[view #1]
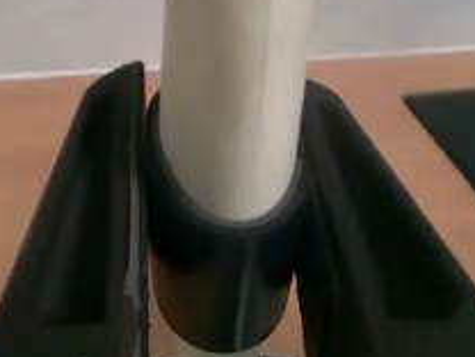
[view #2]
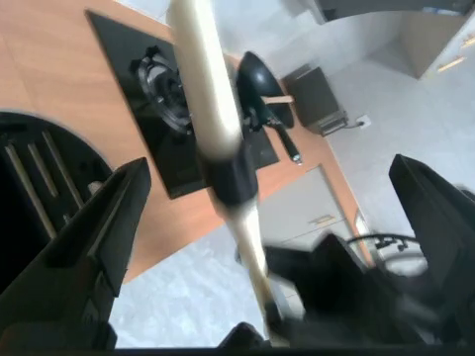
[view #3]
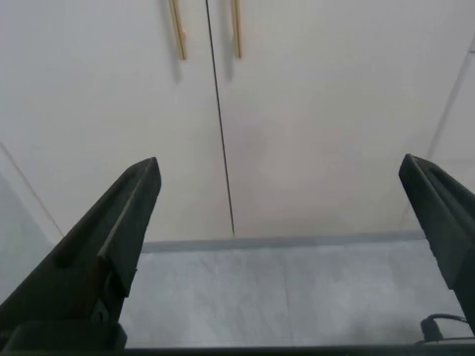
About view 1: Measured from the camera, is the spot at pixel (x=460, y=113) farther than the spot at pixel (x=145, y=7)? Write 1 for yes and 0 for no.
1
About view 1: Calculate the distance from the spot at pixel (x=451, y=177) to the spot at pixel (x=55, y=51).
About 37.8 centimeters.
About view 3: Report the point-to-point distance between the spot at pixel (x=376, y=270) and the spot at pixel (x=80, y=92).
It comes to 78.4 centimeters.
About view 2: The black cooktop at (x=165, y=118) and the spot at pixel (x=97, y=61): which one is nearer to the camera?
Looks like the spot at pixel (x=97, y=61).
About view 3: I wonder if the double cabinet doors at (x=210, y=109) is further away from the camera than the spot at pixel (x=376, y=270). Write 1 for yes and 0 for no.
0
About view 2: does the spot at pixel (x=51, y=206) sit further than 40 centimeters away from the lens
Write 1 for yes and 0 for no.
0
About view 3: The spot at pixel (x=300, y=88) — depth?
51.7 centimeters.
